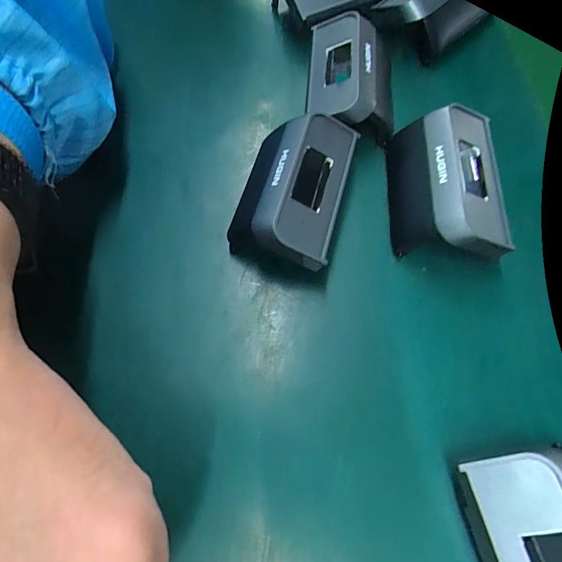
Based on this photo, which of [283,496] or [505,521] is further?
[283,496]

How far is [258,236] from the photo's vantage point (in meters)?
0.163

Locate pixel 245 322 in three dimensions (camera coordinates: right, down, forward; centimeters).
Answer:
(-1.6, 1.9, 17.0)

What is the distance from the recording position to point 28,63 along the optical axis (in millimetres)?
140

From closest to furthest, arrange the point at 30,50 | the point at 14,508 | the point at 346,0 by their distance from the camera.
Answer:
the point at 14,508
the point at 30,50
the point at 346,0

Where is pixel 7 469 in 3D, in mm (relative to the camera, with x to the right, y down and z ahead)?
(-53, 36, 73)

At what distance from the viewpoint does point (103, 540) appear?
0.072 m

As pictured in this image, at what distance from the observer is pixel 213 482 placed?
147 millimetres

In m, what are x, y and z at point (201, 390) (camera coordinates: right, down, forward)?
(-0.033, 0.046, 0.158)

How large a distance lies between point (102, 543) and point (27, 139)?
13.6 centimetres

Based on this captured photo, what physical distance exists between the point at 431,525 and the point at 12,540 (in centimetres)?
13.4

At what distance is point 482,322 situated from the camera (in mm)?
171

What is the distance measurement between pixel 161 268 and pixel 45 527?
0.126m

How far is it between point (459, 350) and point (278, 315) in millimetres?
81

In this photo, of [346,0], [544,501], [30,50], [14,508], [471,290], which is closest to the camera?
[14,508]

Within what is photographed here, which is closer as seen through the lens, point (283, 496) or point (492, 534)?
point (492, 534)

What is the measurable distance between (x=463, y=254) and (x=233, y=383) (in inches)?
4.72

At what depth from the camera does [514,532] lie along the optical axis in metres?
0.121

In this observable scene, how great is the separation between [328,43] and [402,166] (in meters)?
0.083

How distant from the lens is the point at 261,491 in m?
0.148

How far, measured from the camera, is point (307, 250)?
15.9cm

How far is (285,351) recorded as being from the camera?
0.165 m

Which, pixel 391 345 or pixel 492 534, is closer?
pixel 492 534
